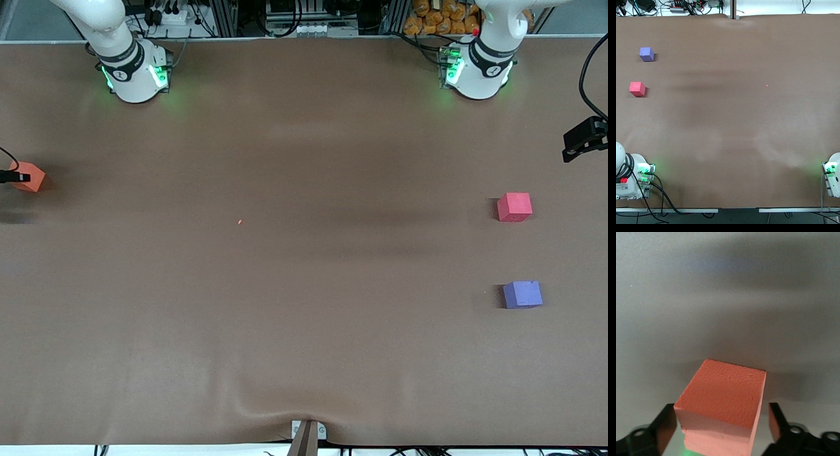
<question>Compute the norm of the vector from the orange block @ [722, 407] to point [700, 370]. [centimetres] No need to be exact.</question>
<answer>approx. 5 centimetres</answer>
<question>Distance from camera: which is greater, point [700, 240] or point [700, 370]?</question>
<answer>point [700, 370]</answer>
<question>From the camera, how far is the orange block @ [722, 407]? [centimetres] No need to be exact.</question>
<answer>approx. 12 centimetres</answer>
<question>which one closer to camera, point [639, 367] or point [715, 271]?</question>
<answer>point [715, 271]</answer>
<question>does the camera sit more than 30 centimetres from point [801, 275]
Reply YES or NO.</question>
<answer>NO</answer>
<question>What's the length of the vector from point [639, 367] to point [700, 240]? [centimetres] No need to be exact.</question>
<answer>approx. 17 centimetres</answer>
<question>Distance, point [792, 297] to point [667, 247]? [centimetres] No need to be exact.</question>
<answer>approx. 10 centimetres</answer>
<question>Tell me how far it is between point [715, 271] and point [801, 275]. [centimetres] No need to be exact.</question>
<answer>approx. 6 centimetres</answer>
